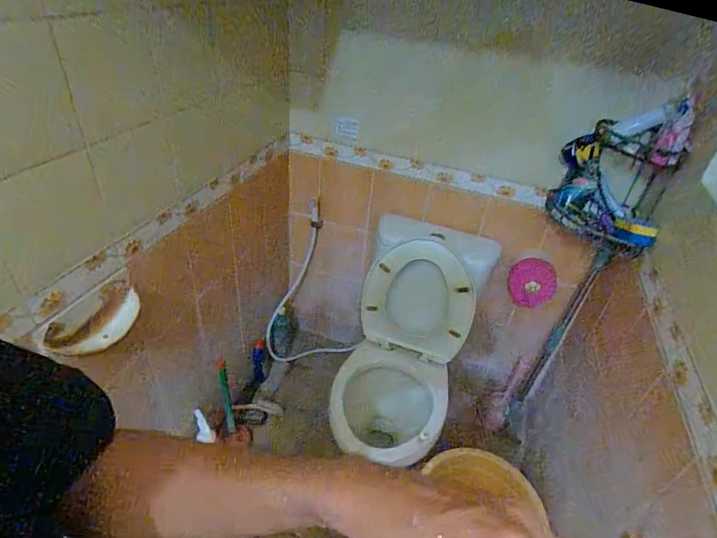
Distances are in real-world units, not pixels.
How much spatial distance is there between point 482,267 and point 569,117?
18.28 inches

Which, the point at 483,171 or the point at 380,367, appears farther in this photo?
the point at 380,367

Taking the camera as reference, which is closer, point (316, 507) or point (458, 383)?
point (316, 507)

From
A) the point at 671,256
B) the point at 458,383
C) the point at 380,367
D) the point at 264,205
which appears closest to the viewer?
the point at 264,205

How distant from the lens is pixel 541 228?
4.472ft

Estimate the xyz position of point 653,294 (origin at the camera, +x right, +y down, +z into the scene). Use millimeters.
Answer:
(749, 64, 1079)

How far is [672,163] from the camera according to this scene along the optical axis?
1.035m

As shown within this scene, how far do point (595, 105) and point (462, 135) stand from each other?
0.335 metres

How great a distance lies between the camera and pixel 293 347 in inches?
70.72

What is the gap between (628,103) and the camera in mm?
1060

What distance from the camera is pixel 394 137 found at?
1256 millimetres

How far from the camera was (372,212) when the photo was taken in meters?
1.612

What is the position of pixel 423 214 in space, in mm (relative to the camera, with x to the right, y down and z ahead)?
(231, -193, 1505)

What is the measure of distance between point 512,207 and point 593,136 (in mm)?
313

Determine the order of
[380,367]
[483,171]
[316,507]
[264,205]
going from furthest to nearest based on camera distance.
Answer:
1. [380,367]
2. [483,171]
3. [264,205]
4. [316,507]

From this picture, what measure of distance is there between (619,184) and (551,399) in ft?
2.439

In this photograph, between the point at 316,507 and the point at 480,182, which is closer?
the point at 316,507

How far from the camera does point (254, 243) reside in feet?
3.669

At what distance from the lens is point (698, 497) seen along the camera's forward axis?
0.721m

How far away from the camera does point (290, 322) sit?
1.757m

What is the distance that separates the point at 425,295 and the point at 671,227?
0.661m

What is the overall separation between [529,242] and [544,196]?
0.166 metres

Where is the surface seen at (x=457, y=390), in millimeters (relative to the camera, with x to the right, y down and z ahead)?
(420, 513, 1791)
